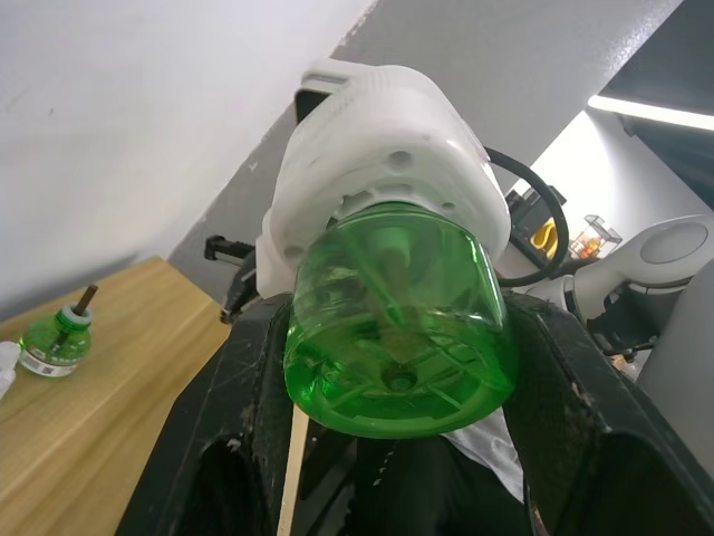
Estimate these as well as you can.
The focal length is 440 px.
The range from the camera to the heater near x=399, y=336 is 7.3 cm.
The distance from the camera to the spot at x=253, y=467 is 6.0 cm.
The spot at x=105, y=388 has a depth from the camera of 33.0 cm.
